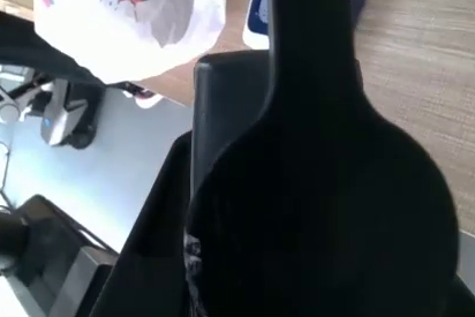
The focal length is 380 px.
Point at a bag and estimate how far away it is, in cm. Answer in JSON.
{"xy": [130, 8], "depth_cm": 58.5}
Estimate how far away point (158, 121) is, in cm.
181.2
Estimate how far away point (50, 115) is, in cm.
207.9
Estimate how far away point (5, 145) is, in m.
3.114
